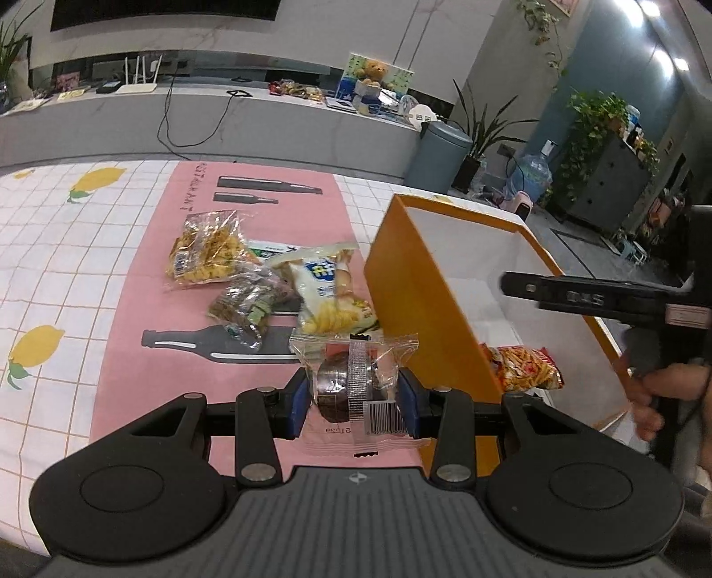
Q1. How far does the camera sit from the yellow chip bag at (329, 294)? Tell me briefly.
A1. Measured from the camera, the yellow chip bag at (329, 294) is 32 cm away.

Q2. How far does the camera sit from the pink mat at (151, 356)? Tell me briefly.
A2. Measured from the camera, the pink mat at (151, 356) is 26 cm away.

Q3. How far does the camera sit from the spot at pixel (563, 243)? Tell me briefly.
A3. Measured from the camera, the spot at pixel (563, 243) is 207 cm away.

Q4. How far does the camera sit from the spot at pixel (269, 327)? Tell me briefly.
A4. Measured from the camera, the spot at pixel (269, 327) is 32 cm away.

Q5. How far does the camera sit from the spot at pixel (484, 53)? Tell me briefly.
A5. Measured from the camera, the spot at pixel (484, 53) is 152 cm away.

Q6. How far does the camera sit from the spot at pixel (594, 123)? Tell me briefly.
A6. Measured from the camera, the spot at pixel (594, 123) is 185 cm away.

